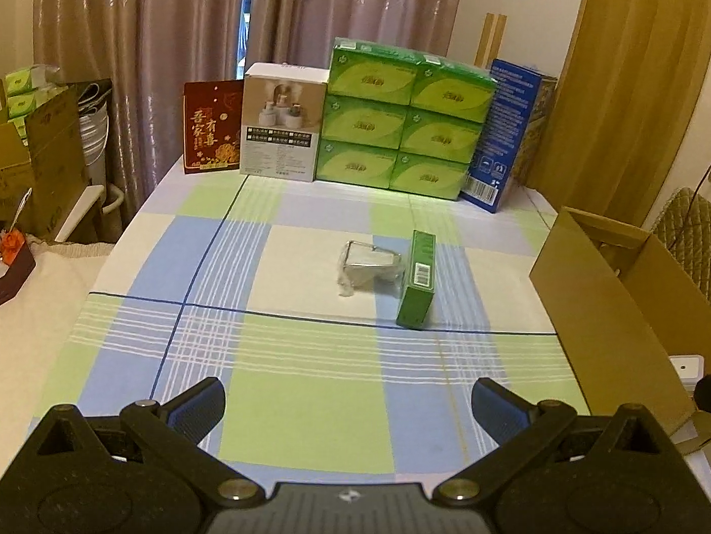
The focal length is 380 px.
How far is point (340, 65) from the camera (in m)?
0.490
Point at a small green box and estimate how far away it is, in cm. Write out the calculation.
Position in the image: (420, 276)
Opposite edges: (404, 277), (434, 283)
Size in the image = √((434 − 404)² + (283 − 277)²) = 31 px
Actual size ≈ 3.3 cm
Depth = focal length × actual size / size in the image = 380 × 3.3 / 31 = 40.5 cm
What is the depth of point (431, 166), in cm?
61.5
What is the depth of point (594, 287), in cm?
37.3
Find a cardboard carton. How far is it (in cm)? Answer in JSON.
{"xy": [622, 306], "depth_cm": 32.2}
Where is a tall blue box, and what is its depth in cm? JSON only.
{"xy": [523, 98], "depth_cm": 51.6}
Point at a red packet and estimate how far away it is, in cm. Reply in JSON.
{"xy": [211, 105], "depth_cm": 51.6}
